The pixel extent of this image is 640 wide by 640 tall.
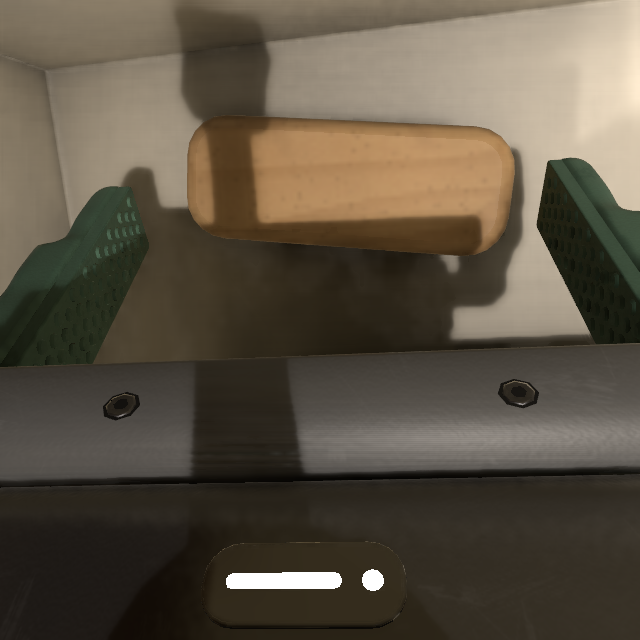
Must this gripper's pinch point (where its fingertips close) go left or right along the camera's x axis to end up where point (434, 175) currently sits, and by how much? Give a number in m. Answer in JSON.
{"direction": "right", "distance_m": 0.027}

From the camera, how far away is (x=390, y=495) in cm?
6.1

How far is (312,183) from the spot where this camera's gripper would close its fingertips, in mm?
11

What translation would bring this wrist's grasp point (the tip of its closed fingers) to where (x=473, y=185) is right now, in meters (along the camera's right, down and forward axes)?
(0.038, -0.005, -0.001)

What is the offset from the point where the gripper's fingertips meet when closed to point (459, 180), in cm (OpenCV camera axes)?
(3.4, -0.7, -0.1)

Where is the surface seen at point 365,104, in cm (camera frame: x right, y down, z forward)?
(1.5, -7.1, 19.1)

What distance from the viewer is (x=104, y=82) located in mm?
202

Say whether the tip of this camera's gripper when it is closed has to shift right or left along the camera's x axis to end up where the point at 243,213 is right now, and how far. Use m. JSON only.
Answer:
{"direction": "left", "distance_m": 0.027}

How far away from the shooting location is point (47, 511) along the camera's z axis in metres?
0.06

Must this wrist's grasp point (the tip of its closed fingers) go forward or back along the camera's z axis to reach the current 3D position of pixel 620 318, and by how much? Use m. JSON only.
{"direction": "back", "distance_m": 0.050}

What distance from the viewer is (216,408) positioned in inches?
2.89

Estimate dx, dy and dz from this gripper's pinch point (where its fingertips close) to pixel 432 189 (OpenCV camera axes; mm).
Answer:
(27, -5, 0)

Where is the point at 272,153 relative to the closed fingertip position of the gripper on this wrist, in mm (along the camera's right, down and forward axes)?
(-18, -16, 5)

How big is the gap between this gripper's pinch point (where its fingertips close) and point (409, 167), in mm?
23

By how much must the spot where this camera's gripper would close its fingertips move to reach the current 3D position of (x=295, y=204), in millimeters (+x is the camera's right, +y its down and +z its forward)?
(-12, -2, 7)

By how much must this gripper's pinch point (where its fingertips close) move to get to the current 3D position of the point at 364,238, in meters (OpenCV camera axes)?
(0.008, 0.008, 0.006)

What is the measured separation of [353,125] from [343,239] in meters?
0.03

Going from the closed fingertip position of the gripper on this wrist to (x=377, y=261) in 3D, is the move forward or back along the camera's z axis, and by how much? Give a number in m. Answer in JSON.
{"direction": "forward", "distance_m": 0.041}

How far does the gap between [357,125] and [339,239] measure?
3.2cm

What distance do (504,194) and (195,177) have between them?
3.49 inches
